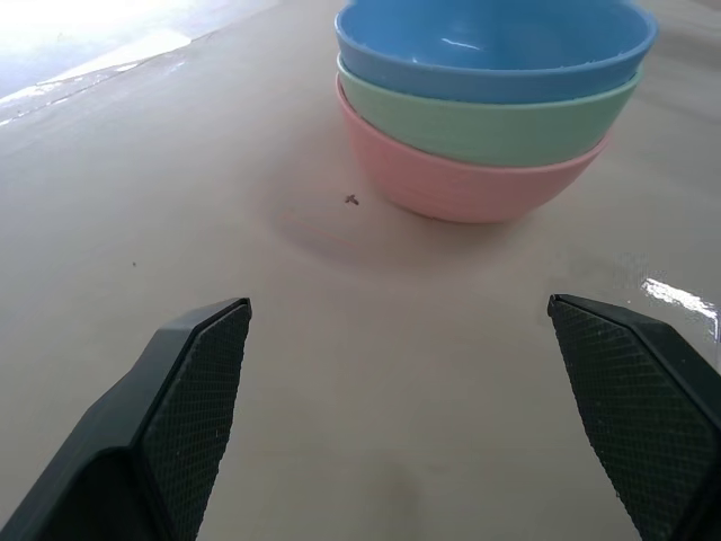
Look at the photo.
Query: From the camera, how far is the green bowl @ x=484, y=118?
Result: About 0.155 m
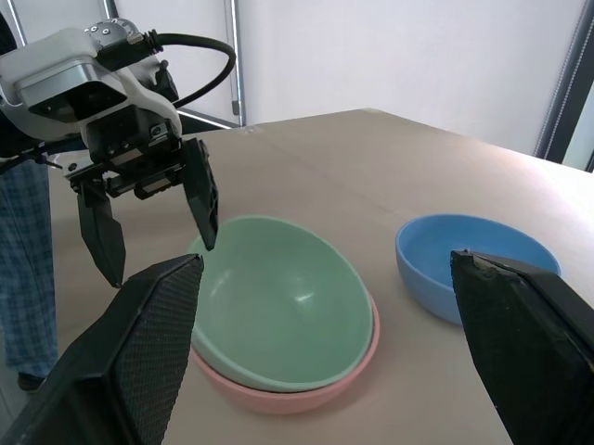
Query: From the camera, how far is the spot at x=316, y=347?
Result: About 0.264 m
